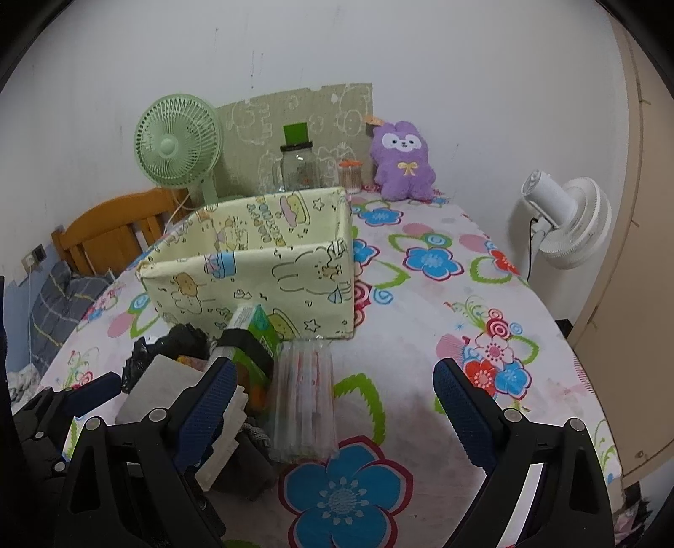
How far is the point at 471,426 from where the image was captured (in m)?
0.07

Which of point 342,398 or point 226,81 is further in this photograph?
point 226,81

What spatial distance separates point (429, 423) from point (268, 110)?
28.04 inches

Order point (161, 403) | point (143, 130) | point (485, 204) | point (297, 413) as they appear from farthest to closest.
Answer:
point (485, 204) > point (143, 130) > point (297, 413) > point (161, 403)

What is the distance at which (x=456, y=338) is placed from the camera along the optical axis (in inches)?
8.58

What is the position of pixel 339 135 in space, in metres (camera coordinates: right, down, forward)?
(0.012, -0.390, 0.580)

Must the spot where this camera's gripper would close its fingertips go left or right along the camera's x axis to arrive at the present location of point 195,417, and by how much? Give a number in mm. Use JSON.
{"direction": "left", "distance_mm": 48}

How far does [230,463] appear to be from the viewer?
0.12 m

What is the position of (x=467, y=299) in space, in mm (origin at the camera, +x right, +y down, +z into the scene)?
(145, 12, 257)

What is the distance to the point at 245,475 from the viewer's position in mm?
114

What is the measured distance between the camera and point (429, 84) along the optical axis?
1.555ft

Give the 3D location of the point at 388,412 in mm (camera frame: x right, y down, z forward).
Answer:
(39, 90, 171)

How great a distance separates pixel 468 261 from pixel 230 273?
0.955ft

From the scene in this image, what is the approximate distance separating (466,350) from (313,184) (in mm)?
460

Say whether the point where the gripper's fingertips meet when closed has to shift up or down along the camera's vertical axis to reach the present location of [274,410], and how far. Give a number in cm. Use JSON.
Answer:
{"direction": "down", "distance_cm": 5.3}

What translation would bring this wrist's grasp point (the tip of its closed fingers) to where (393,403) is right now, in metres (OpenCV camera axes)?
(0.042, 0.049, 0.048)

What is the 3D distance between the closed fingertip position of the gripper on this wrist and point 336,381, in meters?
0.08

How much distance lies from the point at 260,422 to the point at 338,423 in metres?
0.06

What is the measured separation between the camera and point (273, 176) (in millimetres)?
647

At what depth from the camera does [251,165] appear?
0.63 metres

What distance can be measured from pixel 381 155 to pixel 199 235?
42.2 centimetres

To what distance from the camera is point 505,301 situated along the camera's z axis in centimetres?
24.8

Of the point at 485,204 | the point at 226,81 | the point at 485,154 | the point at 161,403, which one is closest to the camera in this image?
the point at 161,403

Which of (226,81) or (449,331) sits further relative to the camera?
(226,81)

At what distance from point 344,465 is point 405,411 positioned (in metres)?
0.06

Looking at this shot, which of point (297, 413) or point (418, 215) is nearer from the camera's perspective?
point (297, 413)

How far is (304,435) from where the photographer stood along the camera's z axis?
15.9 cm
